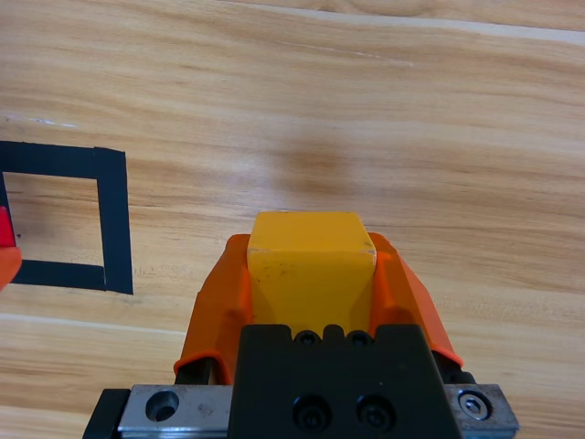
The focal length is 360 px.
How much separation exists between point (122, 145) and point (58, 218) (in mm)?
71

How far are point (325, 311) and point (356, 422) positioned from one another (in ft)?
0.196

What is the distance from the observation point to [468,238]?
23.4 cm

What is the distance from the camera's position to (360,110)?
0.210 meters

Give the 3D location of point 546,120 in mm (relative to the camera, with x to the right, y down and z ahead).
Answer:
(149, -63, 208)

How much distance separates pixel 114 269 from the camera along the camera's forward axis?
25.1 centimetres

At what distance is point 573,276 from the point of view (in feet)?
0.791

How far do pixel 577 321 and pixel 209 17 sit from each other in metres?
0.314

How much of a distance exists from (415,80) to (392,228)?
0.295 feet

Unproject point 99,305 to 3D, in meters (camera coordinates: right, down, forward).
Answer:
(-0.142, 0.058, 0.261)

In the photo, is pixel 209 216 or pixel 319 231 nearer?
pixel 319 231

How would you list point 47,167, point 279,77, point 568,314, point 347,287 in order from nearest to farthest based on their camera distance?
point 347,287 < point 279,77 < point 47,167 < point 568,314

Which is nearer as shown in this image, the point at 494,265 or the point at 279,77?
the point at 279,77

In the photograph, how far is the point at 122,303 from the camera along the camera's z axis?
0.260m

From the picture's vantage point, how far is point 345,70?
0.666 ft

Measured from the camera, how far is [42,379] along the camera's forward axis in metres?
0.286

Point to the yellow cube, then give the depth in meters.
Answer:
[312,265], 0.116 meters

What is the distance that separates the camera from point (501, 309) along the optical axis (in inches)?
9.89
